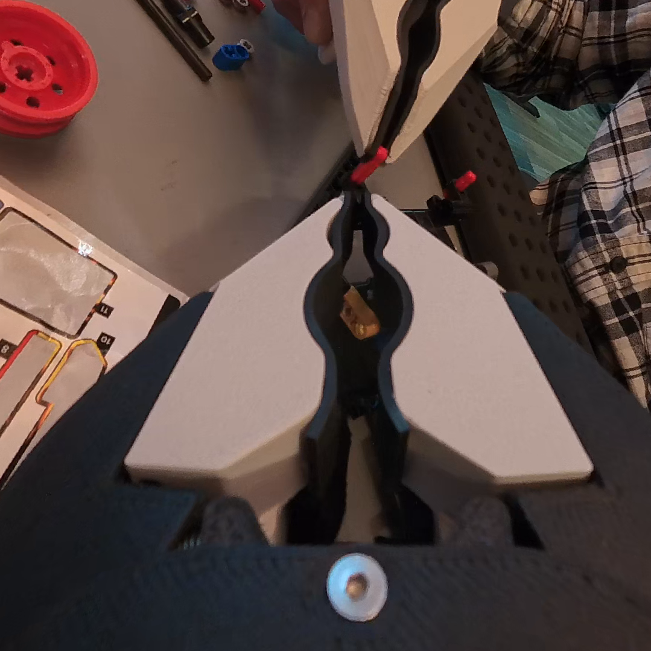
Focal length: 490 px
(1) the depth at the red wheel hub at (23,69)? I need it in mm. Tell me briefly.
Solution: Around 129 millimeters.
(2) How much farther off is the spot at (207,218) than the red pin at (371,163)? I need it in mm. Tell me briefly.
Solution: 31 millimeters behind.
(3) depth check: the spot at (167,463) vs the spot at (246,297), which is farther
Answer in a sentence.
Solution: That's the spot at (246,297).
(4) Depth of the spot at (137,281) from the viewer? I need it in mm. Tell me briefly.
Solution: Depth: 149 millimeters.
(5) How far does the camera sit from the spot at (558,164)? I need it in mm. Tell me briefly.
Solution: Depth: 2429 millimeters.
